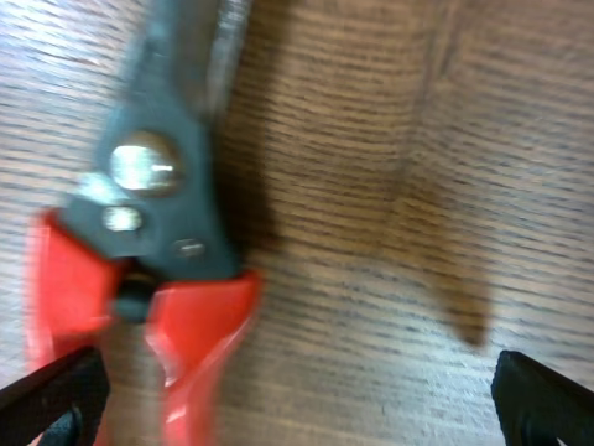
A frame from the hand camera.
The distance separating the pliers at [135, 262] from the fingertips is 0.04 meters.
